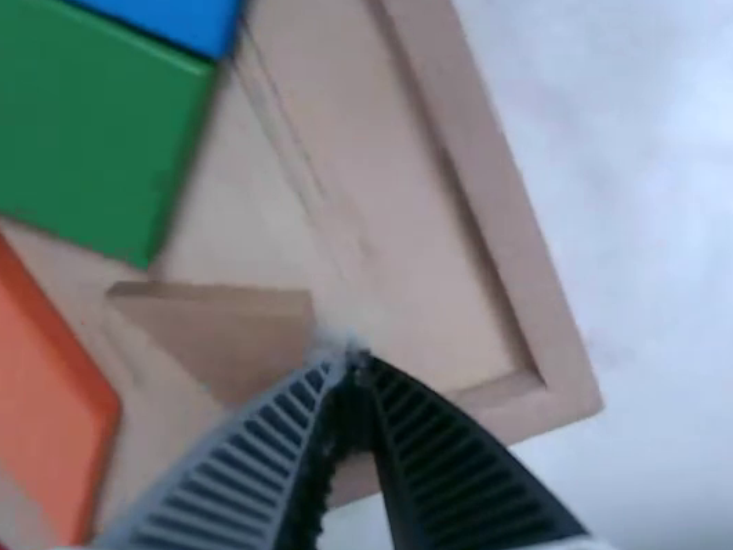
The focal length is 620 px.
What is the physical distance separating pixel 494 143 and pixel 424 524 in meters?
0.062

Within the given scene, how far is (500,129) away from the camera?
0.347ft

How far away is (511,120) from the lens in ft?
0.352

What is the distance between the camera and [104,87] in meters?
0.097

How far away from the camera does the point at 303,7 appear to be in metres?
0.100

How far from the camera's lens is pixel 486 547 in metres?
0.081

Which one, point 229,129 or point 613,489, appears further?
point 613,489

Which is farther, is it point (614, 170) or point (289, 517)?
point (614, 170)

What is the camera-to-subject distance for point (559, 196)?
0.112 m

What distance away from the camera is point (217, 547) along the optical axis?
0.082 meters

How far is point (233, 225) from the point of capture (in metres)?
0.115

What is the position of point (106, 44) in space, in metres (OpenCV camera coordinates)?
(-0.039, -0.034, 0.094)

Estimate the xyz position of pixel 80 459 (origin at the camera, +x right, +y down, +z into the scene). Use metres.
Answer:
(-0.055, 0.035, 0.124)

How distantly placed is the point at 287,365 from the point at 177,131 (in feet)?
0.156

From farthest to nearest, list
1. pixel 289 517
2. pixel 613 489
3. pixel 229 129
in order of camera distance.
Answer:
1. pixel 613 489
2. pixel 229 129
3. pixel 289 517

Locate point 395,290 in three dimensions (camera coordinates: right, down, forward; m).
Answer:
(0.006, 0.003, 0.119)

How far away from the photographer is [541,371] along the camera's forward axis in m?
0.122

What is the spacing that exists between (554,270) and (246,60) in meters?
0.066

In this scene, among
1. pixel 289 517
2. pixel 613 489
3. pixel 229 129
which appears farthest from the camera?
pixel 613 489

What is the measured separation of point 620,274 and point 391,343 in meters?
0.046

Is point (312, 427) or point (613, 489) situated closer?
point (312, 427)

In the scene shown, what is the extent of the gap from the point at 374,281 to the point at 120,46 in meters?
0.057

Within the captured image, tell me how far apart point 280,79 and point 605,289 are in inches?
2.80
